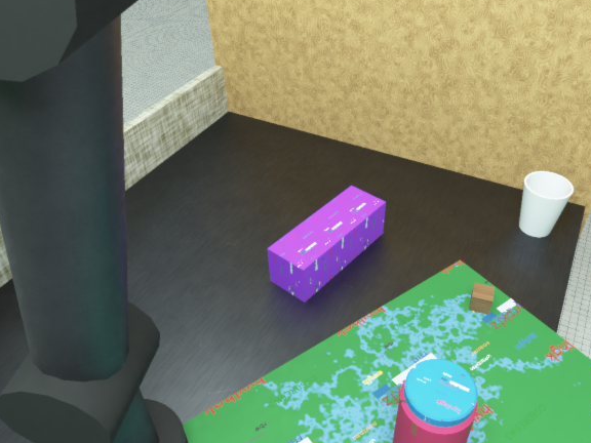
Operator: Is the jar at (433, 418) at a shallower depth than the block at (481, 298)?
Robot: Yes.
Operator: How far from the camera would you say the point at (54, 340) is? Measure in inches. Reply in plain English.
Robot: The point at (54, 340) appears at a camera distance of 17 in.
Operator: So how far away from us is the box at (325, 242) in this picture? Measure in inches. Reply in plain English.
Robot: Looking through the camera, the box at (325, 242) is about 33 in away.
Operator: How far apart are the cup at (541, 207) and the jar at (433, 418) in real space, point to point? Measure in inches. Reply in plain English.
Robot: In the real scene, the cup at (541, 207) and the jar at (433, 418) are separated by 19 in, point to point.
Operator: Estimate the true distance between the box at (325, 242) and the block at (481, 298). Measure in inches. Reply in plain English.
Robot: Measured in 3D, the distance from the box at (325, 242) to the block at (481, 298) is 10 in.
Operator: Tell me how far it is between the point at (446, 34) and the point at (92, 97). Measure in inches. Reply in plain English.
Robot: Measured in 3D, the distance from the point at (446, 34) to the point at (92, 97) is 30 in.
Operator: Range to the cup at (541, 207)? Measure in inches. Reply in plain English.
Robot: The depth at the cup at (541, 207) is 35 in.
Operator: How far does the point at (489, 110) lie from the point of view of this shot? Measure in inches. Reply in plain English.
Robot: The estimated depth of the point at (489, 110) from the camera is 38 in.
